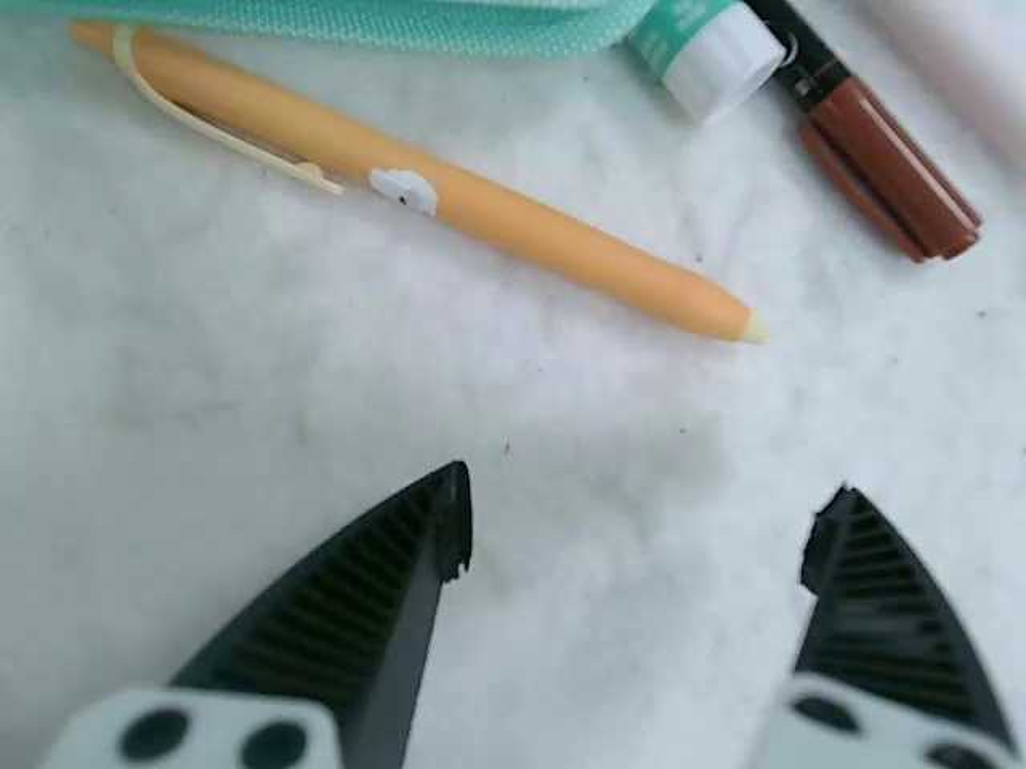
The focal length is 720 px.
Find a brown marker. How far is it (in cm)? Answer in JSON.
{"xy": [882, 159], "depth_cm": 14.0}
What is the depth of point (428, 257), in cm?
14.3
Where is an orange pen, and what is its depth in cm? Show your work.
Position in the image: (433, 202)
Edge pixels: (73, 34), (760, 342)
Apparent size = √((760 - 73)² + (342 - 34)²) = 753 px
Actual size ≈ 14.7 cm
Distance from the camera = focal length · actual size / apparent size = 720 · 14.7 / 753 = 14.1 cm
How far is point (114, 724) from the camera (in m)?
0.070
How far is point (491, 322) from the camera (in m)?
0.142
